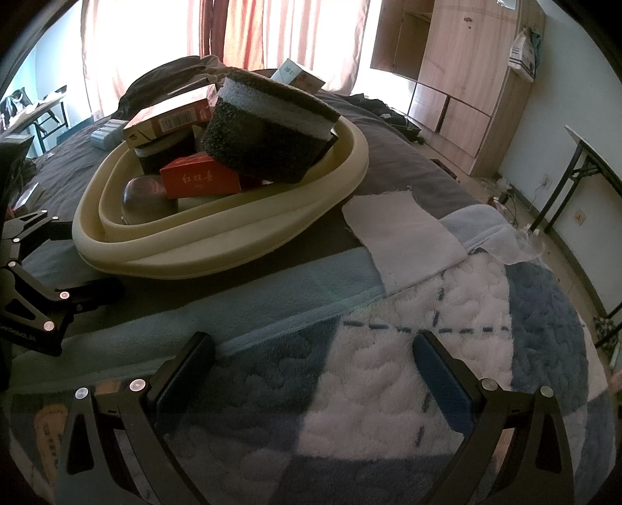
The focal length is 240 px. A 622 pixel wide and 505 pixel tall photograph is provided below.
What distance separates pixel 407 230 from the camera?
15.7cm

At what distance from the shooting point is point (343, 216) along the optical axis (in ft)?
0.56

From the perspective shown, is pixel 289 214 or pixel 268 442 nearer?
pixel 268 442

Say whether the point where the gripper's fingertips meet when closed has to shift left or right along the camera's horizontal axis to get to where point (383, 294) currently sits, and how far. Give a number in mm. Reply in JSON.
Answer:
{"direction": "right", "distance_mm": 39}

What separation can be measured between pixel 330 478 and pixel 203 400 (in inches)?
2.65

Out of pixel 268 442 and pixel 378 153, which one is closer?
pixel 268 442

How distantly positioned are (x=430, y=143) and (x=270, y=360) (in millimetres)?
1972

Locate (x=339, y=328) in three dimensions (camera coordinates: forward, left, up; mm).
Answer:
(117, -14, -29)

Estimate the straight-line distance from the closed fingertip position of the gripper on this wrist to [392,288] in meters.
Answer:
0.05

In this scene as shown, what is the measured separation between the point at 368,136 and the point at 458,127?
5.192 feet

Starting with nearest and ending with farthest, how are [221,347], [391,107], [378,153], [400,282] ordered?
1. [221,347]
2. [400,282]
3. [378,153]
4. [391,107]

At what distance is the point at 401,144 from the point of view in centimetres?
26.3

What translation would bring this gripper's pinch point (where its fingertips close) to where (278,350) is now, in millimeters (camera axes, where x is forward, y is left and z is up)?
(-18, 16, -2)

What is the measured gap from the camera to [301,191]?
0.13 metres

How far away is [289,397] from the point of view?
3.86 inches

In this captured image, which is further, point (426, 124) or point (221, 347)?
point (426, 124)

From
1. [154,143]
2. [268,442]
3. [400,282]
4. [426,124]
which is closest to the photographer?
[268,442]

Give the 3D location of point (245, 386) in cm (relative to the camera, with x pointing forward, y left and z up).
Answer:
(10.0, 3.0, -5.4)

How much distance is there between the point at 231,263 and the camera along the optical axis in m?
0.12

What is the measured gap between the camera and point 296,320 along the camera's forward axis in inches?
4.72

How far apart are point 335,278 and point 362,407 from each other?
0.07m

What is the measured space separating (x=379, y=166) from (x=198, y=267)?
19.0 cm

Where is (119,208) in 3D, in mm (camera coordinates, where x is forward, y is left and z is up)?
(161, 167, 53)

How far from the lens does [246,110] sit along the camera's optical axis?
0.311ft

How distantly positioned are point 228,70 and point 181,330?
0.57 metres

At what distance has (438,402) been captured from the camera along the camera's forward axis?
0.261ft

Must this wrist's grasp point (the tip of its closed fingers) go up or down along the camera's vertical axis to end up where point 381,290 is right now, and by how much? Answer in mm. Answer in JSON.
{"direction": "up", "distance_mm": 25}
